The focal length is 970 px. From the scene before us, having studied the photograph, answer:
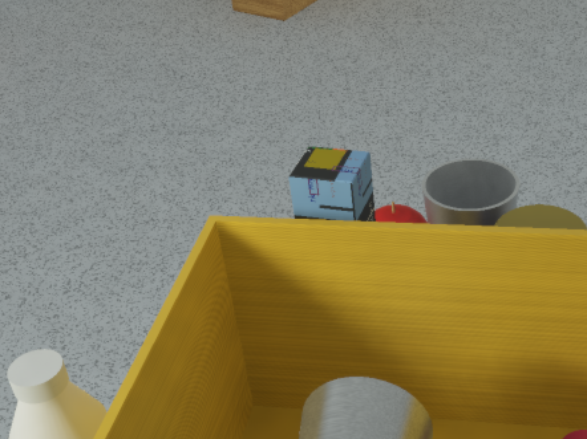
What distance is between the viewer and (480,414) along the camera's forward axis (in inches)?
26.50

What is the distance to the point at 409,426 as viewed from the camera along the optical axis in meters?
0.514

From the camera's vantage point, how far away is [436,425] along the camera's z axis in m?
0.680

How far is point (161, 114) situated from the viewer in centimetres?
275.9

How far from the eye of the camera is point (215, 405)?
2.090ft
